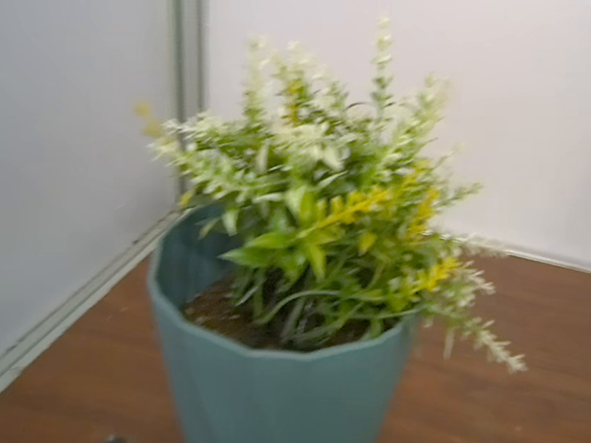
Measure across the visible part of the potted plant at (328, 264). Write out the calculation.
Physical size ~ 12.8 cm
Opposite edges: (154, 309), (447, 234)
Size in pixels = sqrt((447 - 154)**2 + (309 - 234)**2) = 302 px
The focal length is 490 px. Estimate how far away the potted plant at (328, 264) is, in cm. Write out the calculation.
Depth = focal length * physical size / size in pixels = 490 * 12.8 / 302 = 20.8 cm
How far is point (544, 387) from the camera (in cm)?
34.9
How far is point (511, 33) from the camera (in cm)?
46.0
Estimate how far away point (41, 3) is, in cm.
33.9
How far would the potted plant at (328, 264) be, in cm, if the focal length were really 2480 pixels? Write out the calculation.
Depth = focal length * physical size / size in pixels = 2480 * 12.8 / 302 = 105.1 cm
